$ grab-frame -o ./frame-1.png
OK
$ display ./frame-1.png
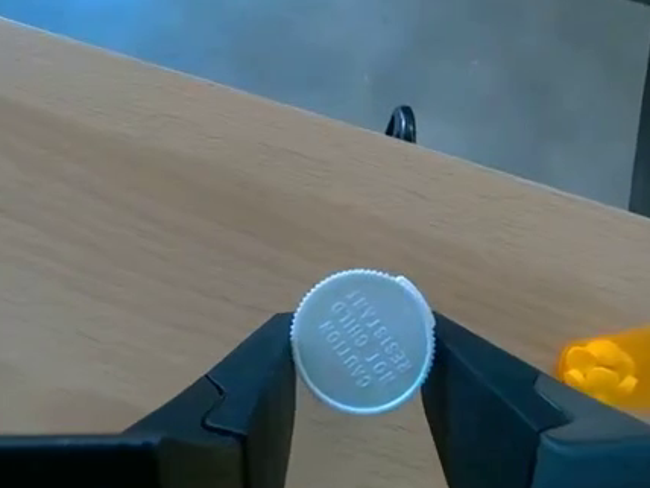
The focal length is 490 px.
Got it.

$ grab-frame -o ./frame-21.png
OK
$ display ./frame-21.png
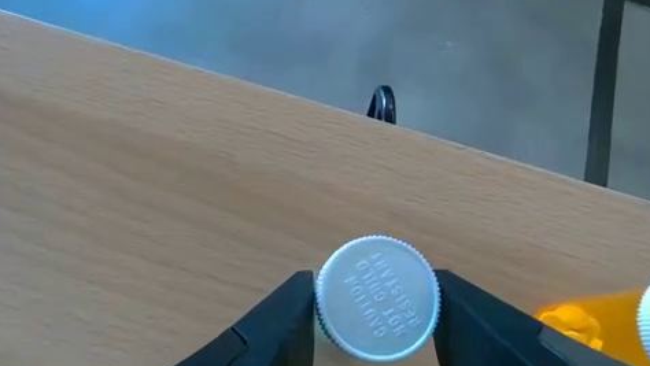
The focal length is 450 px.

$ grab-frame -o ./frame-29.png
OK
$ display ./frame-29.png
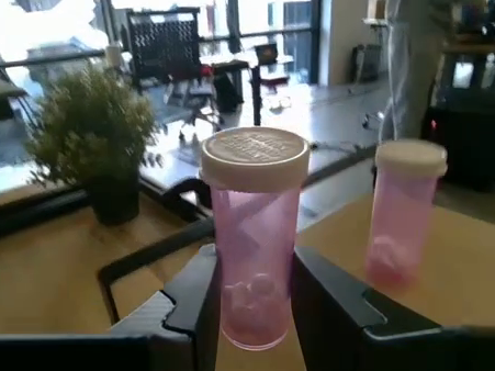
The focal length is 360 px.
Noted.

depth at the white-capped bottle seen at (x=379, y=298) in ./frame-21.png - 0.09 metres
